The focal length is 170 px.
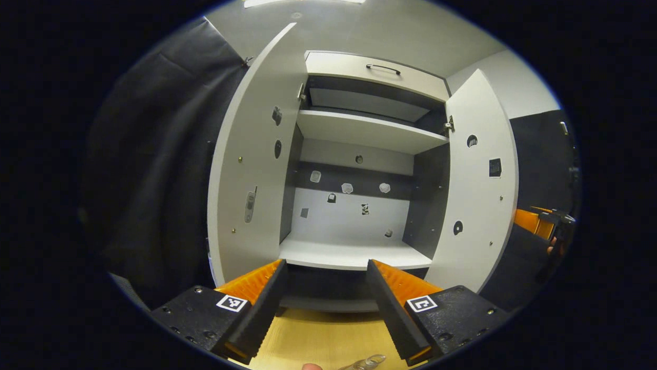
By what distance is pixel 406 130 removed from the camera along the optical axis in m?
0.430

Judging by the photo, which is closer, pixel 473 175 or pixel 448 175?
pixel 473 175

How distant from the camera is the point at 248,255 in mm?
210

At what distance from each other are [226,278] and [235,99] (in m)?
0.237

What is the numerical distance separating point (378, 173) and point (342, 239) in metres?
0.328

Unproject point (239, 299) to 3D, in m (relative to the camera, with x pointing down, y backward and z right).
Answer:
(0.070, -0.061, -0.048)

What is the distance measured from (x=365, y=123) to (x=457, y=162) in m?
0.292

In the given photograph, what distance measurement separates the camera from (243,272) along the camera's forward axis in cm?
19.1

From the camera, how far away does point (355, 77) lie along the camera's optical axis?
40.6cm

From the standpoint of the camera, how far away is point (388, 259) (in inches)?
16.93

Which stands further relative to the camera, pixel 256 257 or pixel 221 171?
pixel 256 257

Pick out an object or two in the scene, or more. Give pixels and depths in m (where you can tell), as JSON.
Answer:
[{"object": "cabinet", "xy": [355, 131], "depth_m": 0.514}, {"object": "wooden tabletop", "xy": [319, 333]}]

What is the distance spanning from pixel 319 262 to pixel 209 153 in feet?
2.147

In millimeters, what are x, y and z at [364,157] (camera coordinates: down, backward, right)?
(-126, -651, 142)

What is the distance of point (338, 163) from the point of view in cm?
65.2

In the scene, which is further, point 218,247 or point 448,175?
point 448,175

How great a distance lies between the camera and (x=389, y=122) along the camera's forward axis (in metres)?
0.423

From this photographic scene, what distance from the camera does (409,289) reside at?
8.1cm
